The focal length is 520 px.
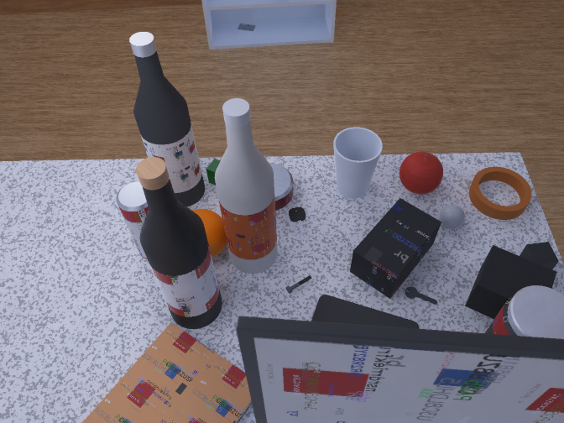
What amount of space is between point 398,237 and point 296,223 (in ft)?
0.578

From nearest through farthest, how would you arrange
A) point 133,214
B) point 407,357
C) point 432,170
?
point 407,357
point 133,214
point 432,170

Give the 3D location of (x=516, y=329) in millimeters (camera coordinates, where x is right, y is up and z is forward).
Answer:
(271, -136, 595)

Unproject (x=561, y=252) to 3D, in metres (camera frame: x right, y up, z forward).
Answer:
(1.033, -0.151, 1.897)

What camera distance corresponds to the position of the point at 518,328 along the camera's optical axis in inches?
23.26

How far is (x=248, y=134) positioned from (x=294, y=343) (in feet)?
1.202

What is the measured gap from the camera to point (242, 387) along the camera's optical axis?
684 millimetres

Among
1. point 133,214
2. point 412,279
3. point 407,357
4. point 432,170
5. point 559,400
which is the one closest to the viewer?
point 407,357

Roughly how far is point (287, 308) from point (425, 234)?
0.232 m

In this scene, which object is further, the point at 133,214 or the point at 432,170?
the point at 432,170

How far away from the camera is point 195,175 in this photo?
0.849 meters

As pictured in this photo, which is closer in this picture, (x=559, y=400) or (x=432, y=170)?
(x=559, y=400)

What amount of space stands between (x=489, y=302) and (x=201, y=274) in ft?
1.317

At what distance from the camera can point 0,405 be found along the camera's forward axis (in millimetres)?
694

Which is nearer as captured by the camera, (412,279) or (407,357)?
(407,357)

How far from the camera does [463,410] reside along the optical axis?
13.62 inches

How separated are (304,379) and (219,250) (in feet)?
1.577

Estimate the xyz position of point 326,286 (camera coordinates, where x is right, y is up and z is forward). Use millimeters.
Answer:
(66, -113, 787)

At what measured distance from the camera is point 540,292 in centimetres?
61.6

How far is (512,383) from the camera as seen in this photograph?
300 mm

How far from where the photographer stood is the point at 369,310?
0.752m

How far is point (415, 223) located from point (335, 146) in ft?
0.569

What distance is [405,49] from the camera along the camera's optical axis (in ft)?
8.688
